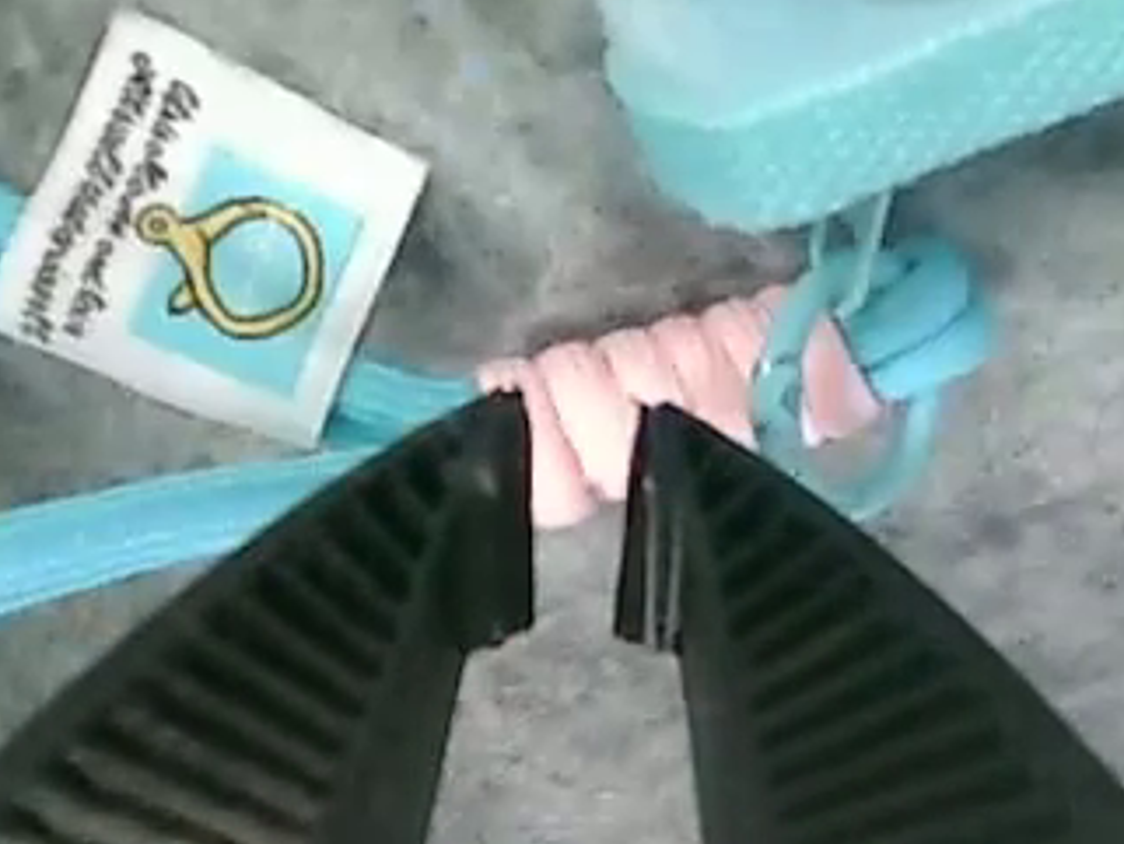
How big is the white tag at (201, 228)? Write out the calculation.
True size ≈ 3.2 cm
Opposite edges: (50, 165), (373, 301)
Apparent size = sqrt((373 - 50)^2 + (301 - 165)^2) = 350 px
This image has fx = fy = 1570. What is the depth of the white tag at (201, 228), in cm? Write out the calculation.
Depth = focal length * true size / apparent size = 1570 * 3.2 / 350 = 14.4 cm
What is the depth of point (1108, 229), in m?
0.15
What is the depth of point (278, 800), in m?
0.09
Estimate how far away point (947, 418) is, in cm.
16.1
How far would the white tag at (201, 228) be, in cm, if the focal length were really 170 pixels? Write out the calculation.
Depth = focal length * true size / apparent size = 170 * 3.2 / 350 = 1.6 cm
